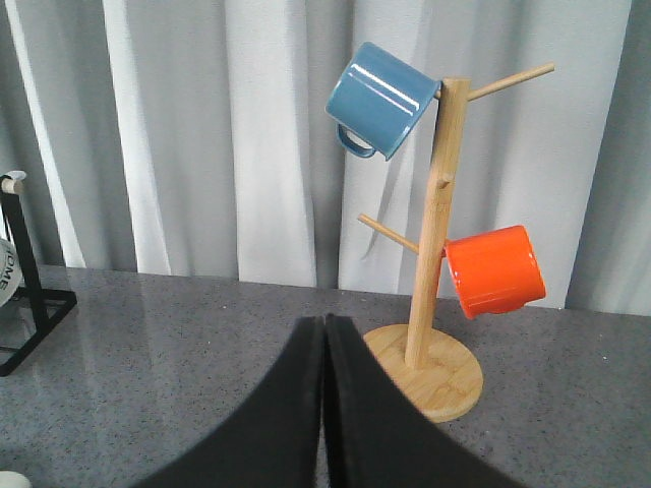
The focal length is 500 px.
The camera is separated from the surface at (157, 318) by 22.7 in.
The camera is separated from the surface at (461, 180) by 23.2 in.
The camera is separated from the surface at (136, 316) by 22.8 in.
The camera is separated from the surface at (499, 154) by 22.1 in.
